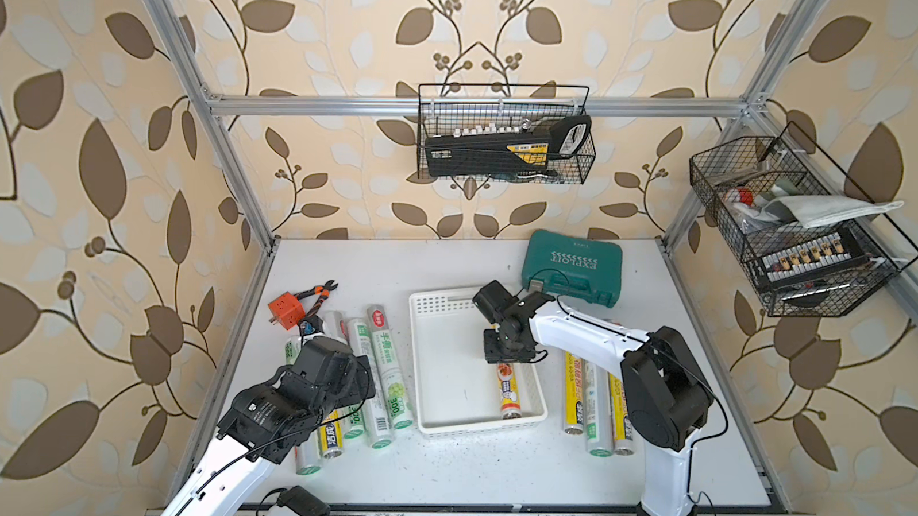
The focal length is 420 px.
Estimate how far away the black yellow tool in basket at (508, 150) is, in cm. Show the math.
Real span: about 9.3 cm
Edges: (505, 127), (511, 174)
Span in the image = sqrt((511 - 505)^2 + (174 - 127)^2) = 47 px
Distance = focal length * real span / span in the image = 420 * 9.3 / 47 = 83.1 cm
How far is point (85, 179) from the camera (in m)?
0.643
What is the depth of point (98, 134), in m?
0.676
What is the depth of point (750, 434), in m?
0.923
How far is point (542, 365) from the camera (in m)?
0.983
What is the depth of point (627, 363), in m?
0.517
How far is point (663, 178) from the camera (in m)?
1.094
